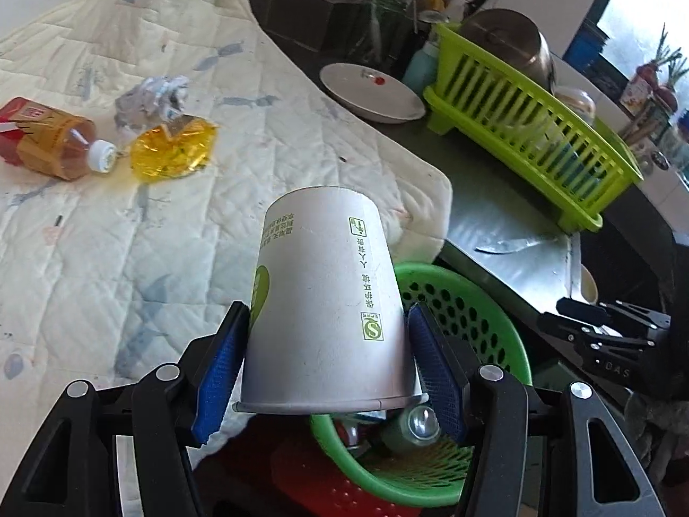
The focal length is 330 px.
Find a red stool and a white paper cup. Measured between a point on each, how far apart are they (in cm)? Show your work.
Red stool: at (343, 498), depth ≈ 36.8 cm
White paper cup: at (328, 307), depth ≈ 10.2 cm
Difference across the image ≈ 39.0 cm
Depth difference = 36.8 - 10.2 = 26.6 cm
Distance = √(difference across the image² + depth difference²) = √(39.0² + 26.6²) = 47.2 cm
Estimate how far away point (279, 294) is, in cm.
10.9
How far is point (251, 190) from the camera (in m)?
0.316
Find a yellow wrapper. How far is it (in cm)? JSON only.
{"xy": [174, 142], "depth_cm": 28.0}
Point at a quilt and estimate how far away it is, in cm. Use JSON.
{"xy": [62, 227], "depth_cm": 22.6}
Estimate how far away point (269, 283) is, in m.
0.116
